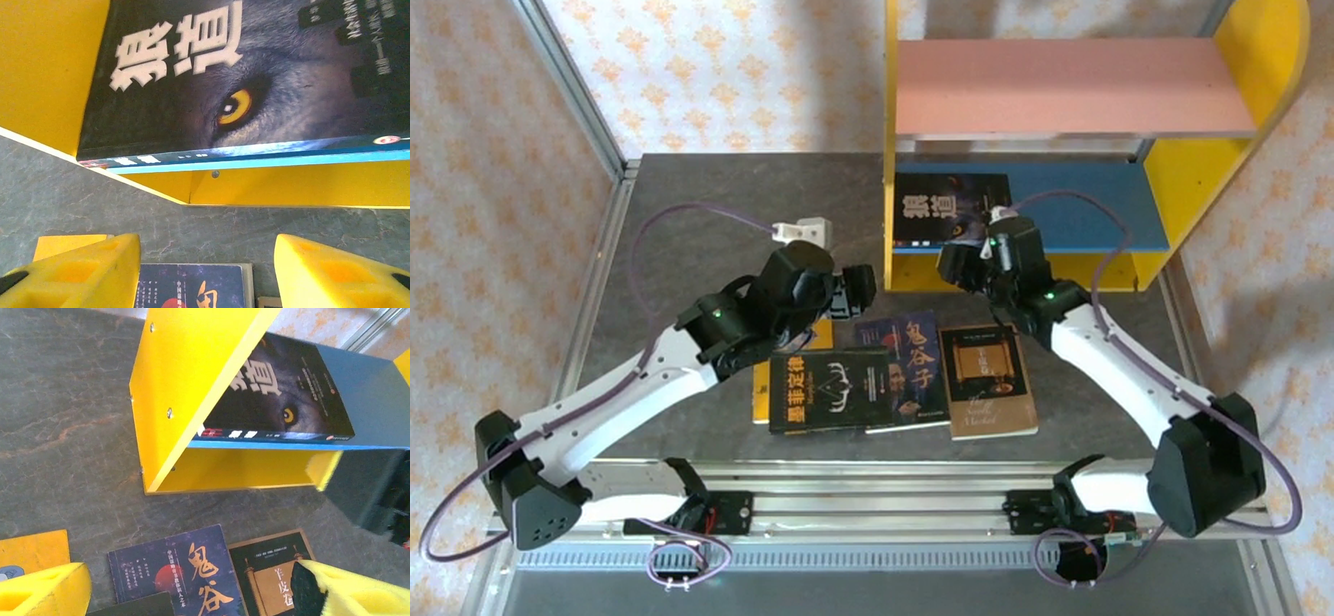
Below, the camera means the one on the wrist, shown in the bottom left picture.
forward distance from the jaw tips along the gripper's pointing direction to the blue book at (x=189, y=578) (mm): 176
